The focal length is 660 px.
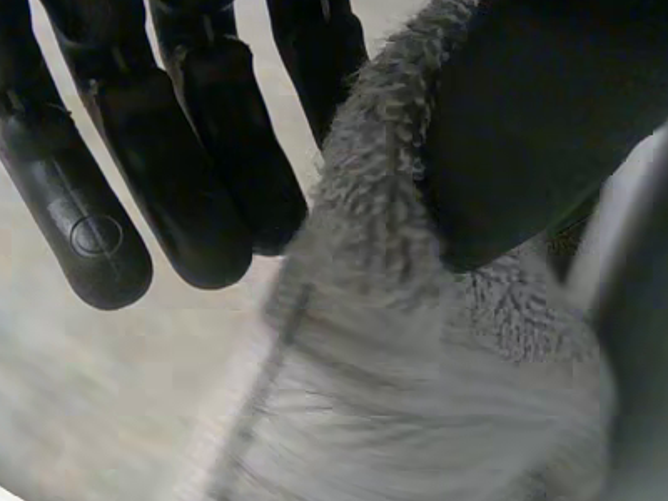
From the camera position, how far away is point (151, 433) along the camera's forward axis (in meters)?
0.571

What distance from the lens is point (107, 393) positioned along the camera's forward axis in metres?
0.567

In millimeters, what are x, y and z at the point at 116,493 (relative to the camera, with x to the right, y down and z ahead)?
(-197, 220, 567)

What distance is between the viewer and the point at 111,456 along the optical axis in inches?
22.31

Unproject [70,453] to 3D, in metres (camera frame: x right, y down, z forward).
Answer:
(-0.237, 0.183, 0.563)

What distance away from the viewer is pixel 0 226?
560 mm

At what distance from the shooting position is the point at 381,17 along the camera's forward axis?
0.597 m

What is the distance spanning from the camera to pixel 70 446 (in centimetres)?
56.3

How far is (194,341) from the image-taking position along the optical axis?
0.576 meters

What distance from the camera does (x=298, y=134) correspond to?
587 mm

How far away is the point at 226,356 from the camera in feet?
1.898
